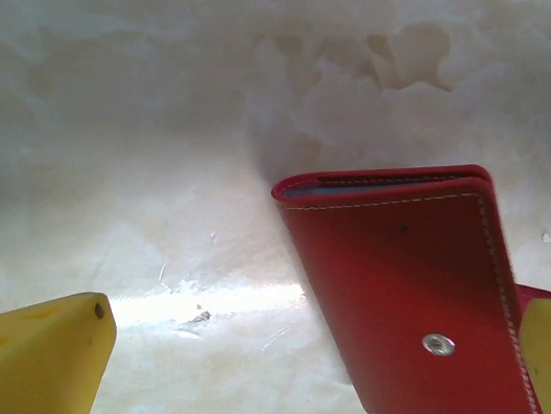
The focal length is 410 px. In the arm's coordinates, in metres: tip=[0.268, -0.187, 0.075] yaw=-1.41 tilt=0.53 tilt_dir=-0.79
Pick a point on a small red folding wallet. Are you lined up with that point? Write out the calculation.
Small red folding wallet: at (402, 252)
Spot straight below the gripper: (242, 236)
Error right in the image ≈ 0.027 m
Error up in the image ≈ 0.010 m (as if seen from straight overhead; perspective puts the point's pixel below the landing spot)
Image right, in the arm's axes = (cos(yaw), sin(yaw)) = (cos(-1.41), sin(-1.41)) = (0.160, -0.987)
Image up, in the arm's axes = (-sin(yaw), cos(yaw)) = (0.987, 0.160)
Move = error right × image right + error up × image up = 0.027 × (0.160, -0.987) + 0.010 × (0.987, 0.160) = (0.014, -0.025) m
Target = tip + move = (0.268, -0.187) + (0.014, -0.025) = (0.282, -0.212) m
Distance to move = √(0.014² + (-0.025)²) = 0.029 m
Lined up (within 0.02 m)? 0.029 ≥ 0.02, so no
